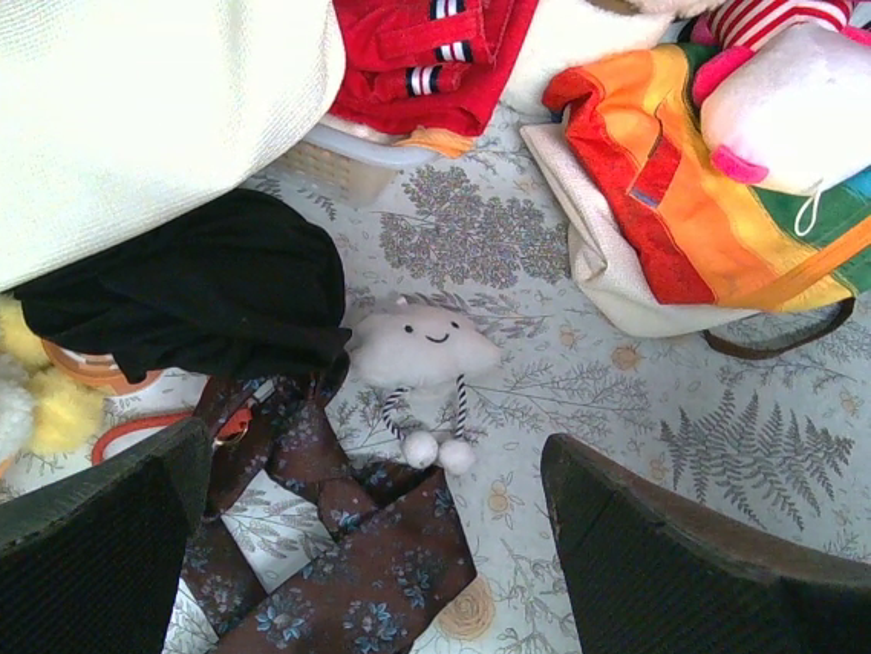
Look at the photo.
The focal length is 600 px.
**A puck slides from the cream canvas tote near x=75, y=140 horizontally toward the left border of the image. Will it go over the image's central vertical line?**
no

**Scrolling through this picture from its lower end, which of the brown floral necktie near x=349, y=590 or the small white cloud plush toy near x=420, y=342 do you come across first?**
the brown floral necktie

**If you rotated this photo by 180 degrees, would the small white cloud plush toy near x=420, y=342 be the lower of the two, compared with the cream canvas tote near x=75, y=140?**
no

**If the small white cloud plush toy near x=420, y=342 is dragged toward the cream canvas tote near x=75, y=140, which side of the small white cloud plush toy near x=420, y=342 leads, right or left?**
left

